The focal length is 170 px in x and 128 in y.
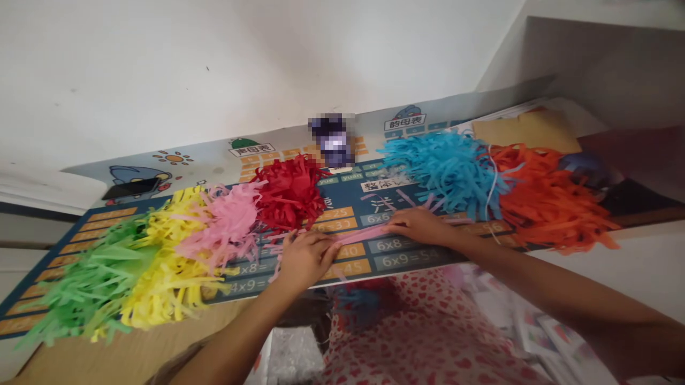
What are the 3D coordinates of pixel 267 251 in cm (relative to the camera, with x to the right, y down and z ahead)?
(-17.3, 17.1, 36.5)

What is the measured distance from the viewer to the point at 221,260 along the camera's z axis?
1.180 ft

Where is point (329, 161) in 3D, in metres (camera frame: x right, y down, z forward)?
(-0.046, -0.109, 0.451)

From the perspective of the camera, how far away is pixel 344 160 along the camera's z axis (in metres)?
0.46

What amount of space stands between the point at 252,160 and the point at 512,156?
2.339ft

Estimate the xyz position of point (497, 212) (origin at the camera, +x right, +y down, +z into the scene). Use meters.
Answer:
(0.312, 0.057, 0.351)

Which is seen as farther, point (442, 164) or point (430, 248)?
point (442, 164)

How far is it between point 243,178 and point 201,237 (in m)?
0.24

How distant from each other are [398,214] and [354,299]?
12.07 inches

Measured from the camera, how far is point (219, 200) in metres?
0.43

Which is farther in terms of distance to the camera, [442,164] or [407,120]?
[407,120]

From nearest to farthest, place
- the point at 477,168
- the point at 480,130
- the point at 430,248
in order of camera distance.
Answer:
the point at 430,248 < the point at 477,168 < the point at 480,130

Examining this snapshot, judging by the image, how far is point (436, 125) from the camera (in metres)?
0.54

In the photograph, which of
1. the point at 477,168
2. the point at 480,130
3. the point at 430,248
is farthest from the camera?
the point at 480,130

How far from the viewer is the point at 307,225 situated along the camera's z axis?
0.39m

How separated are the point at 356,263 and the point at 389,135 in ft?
1.65

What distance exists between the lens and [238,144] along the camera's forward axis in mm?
503

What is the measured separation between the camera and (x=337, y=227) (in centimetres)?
38.4

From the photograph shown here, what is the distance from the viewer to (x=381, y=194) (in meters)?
0.42

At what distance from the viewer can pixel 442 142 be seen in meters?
0.43

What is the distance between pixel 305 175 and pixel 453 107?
1.641 ft

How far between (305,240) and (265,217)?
14.6cm
